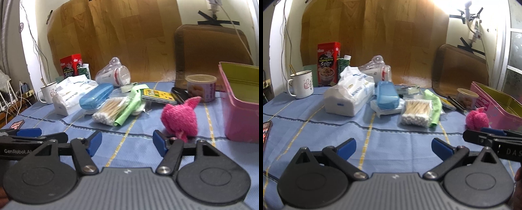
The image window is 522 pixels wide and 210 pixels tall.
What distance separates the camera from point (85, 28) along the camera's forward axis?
55.7cm

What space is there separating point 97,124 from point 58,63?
635 mm

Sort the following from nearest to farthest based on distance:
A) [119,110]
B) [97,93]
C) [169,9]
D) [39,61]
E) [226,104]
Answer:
[226,104] → [119,110] → [97,93] → [169,9] → [39,61]

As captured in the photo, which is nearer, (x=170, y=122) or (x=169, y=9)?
(x=170, y=122)

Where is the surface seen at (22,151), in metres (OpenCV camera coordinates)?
(-0.108, 0.048, 0.088)

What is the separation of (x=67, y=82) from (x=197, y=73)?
0.499 m

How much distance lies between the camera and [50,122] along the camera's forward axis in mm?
331

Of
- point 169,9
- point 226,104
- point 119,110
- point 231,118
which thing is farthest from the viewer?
point 169,9

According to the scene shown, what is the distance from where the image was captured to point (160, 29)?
0.475 metres

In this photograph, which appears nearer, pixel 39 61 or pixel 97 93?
pixel 97 93

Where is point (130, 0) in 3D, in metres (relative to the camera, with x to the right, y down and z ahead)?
(0.010, -0.476, 0.434)

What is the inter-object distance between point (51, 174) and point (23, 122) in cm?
49.8

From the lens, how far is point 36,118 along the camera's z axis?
15.02 inches

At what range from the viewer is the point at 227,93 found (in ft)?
0.614

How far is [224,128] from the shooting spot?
0.579ft

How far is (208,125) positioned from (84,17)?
2.341ft

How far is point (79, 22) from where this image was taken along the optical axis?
0.542 meters

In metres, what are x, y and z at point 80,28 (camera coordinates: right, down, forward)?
(-0.264, -0.413, 0.561)

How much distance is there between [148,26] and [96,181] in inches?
23.10

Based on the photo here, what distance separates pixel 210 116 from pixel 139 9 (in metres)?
0.519

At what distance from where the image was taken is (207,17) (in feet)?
1.231

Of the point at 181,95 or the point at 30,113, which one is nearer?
the point at 181,95

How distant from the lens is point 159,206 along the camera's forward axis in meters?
0.035
